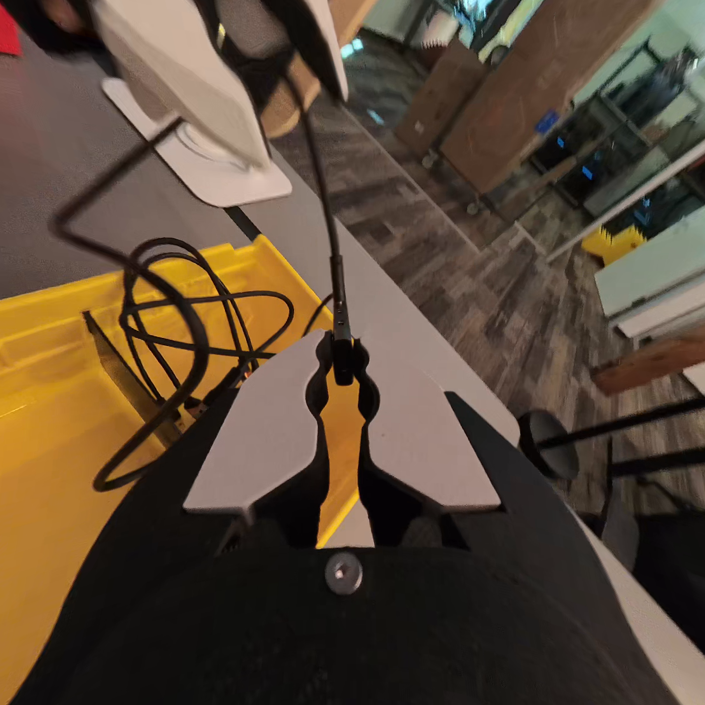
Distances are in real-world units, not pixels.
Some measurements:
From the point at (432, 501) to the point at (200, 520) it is 5 cm.
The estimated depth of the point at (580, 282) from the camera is 362 cm.
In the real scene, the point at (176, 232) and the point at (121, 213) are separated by 5 cm, point to point.
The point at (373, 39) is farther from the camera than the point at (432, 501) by 417 cm.
